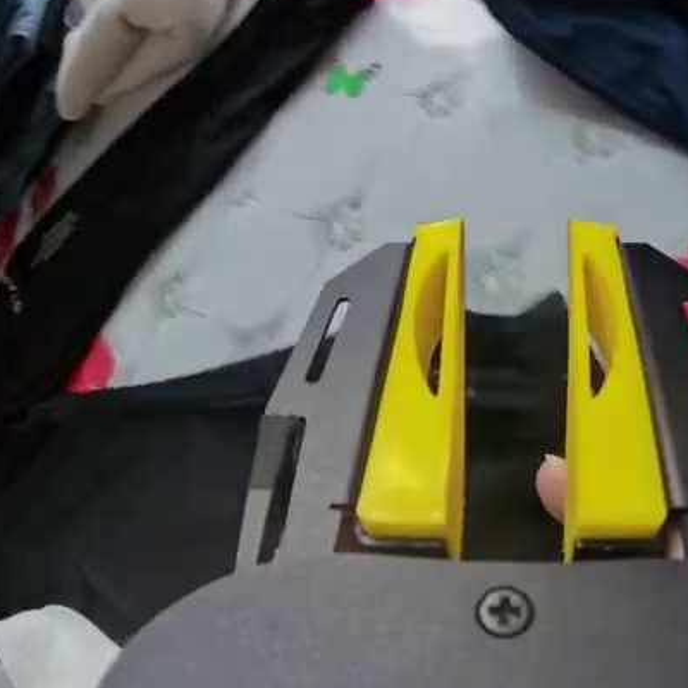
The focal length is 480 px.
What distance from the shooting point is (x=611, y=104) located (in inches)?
9.76

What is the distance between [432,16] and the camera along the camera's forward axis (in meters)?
0.334

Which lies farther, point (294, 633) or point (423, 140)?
point (423, 140)

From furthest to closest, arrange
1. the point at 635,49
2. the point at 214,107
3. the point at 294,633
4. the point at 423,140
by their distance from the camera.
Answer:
the point at 214,107 > the point at 423,140 > the point at 635,49 > the point at 294,633

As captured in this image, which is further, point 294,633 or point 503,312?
point 503,312

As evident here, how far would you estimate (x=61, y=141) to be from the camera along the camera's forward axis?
66.0 cm

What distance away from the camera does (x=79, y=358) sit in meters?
0.542

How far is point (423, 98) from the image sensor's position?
1.089 ft

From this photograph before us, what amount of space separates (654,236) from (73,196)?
651mm

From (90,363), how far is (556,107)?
0.534 m

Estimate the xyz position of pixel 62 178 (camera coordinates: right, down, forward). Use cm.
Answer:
(-42.2, -21.0, 63.7)

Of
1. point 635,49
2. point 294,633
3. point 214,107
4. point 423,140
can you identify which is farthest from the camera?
point 214,107

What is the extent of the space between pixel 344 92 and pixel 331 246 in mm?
135

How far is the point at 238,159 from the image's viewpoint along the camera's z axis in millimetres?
429

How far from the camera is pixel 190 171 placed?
0.446 metres

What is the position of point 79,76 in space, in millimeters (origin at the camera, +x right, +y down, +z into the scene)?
(-338, -288, 494)

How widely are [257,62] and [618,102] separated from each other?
1.060ft

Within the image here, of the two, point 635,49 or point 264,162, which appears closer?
point 635,49

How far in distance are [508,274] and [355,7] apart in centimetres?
28.0

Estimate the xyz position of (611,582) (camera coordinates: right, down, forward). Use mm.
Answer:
(28, 29, 47)

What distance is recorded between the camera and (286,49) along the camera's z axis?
385 millimetres

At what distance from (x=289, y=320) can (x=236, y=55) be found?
26.0cm

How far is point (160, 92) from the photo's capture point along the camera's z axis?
51.9cm
